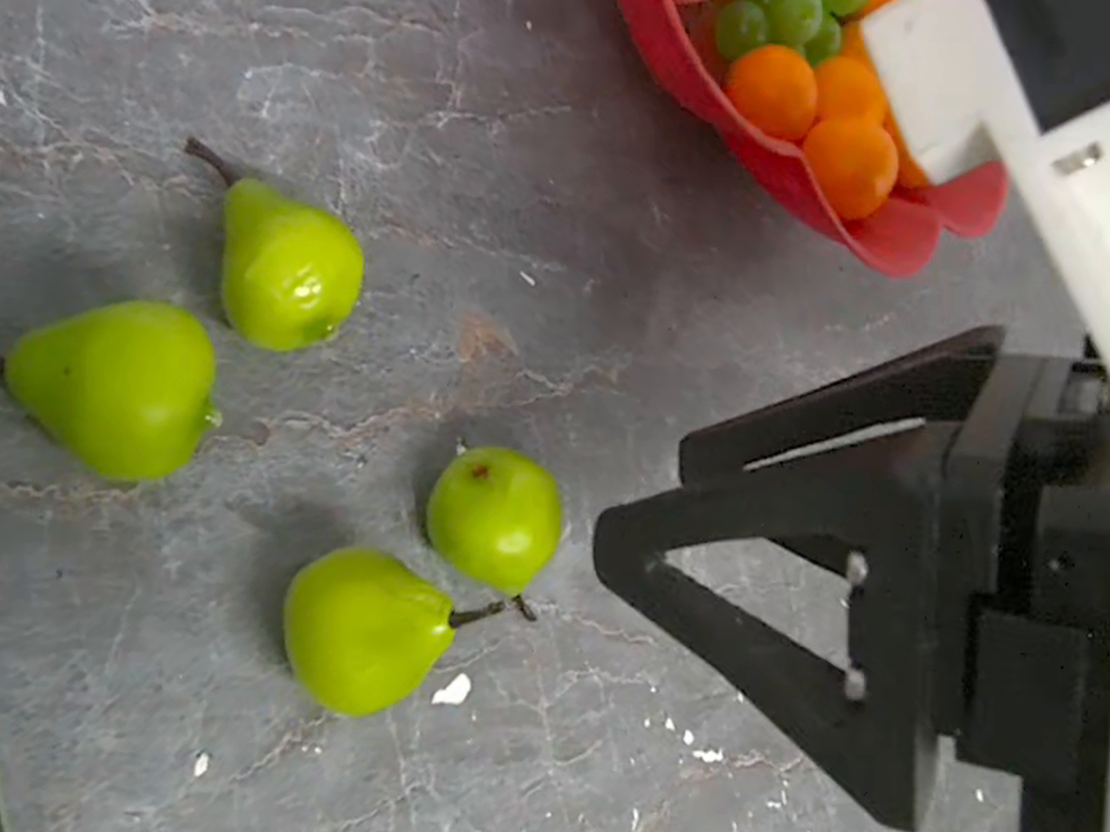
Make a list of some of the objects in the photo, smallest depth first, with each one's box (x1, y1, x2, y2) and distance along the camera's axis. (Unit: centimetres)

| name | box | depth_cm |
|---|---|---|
| green pear | [3, 300, 219, 482] | 18.3 |
| green pear | [283, 546, 460, 717] | 20.9 |
| green pear | [185, 139, 366, 353] | 21.2 |
| green apple | [426, 447, 564, 597] | 24.1 |
| small orange fruit | [803, 117, 899, 224] | 34.5 |
| small orange fruit | [725, 45, 819, 144] | 34.6 |

